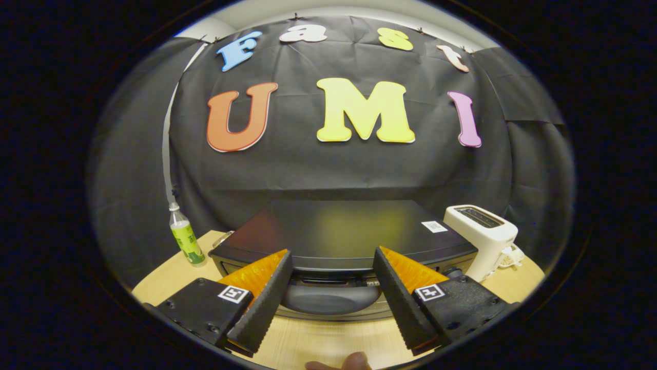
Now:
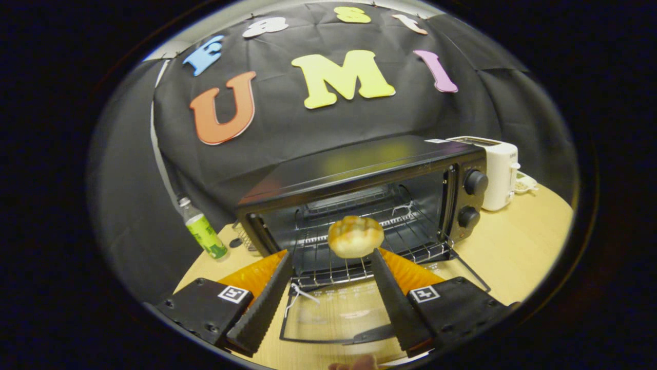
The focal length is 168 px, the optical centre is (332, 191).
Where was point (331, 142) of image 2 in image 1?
[331, 181]
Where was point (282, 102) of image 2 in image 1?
[295, 125]
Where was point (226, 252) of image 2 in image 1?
[203, 260]
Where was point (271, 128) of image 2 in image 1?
[277, 152]
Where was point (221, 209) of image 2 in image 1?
[211, 215]
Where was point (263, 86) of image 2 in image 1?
[281, 102]
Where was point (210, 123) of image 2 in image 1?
[221, 128]
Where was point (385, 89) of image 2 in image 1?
[405, 135]
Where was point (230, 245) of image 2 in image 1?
[208, 254]
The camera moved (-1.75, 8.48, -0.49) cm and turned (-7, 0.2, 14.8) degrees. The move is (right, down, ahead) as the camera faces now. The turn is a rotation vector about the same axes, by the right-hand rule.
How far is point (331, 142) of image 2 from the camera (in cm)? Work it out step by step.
Match in image 1: (331, 181)
Lens distortion: too large to triangulate
Estimated depth ≈ 51.9 cm
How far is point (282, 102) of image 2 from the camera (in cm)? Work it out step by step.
Match in image 1: (295, 125)
Lens distortion: too large to triangulate
Estimated depth ≈ 47.9 cm
